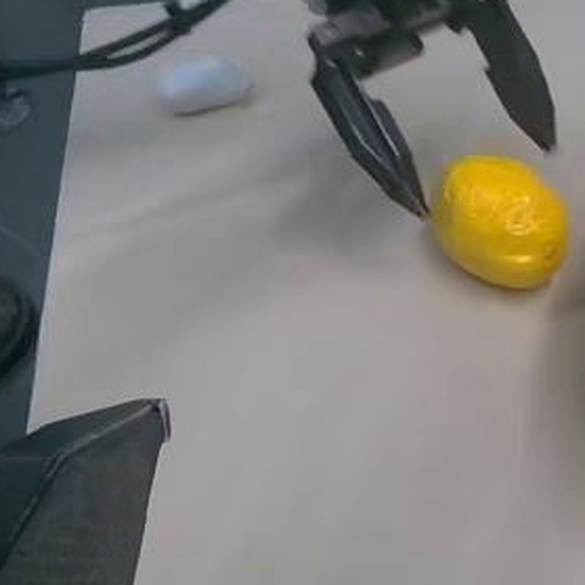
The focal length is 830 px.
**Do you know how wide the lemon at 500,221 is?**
6.1 centimetres.

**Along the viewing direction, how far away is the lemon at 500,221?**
34.1 centimetres.

